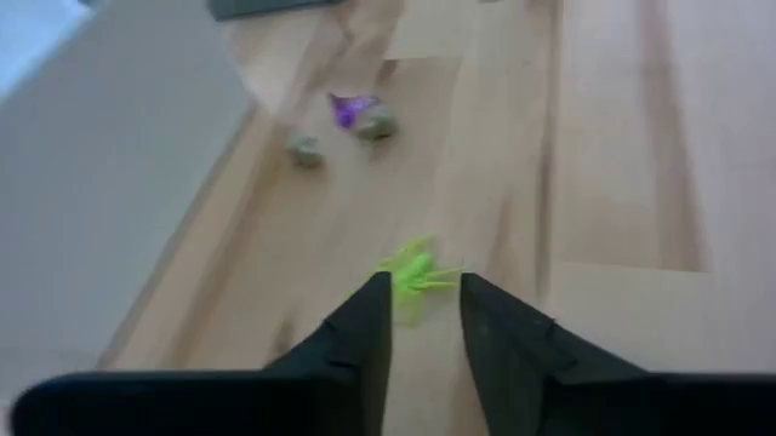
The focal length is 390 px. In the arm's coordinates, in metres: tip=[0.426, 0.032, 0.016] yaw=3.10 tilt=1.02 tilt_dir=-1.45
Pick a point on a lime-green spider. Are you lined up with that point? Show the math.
Lime-green spider: pixel (416, 271)
Spot straight below the gripper: (440, 319)
Error right in the picture ≈ -0.007 m
Error up in the picture ≈ 0.017 m
Picture right, in the arm's axes = (cos(yaw), sin(yaw)) = (cos(3.10), sin(3.10)) = (-0.999, 0.042)
Picture up, in the arm's axes = (-sin(yaw), cos(yaw)) = (-0.042, -0.999)
Move = error right × picture right + error up × picture up = -0.007 × (-0.999, 0.042) + 0.017 × (-0.042, -0.999) = (0.006, -0.017) m
Goal = tip + move = (0.426, 0.032) + (0.006, -0.017) = (0.432, 0.015) m
Length of the move = √(0.006² + (-0.017)²) = 0.018 m
Lined up (within 0.02 m)? 0.018 < 0.02, so yes
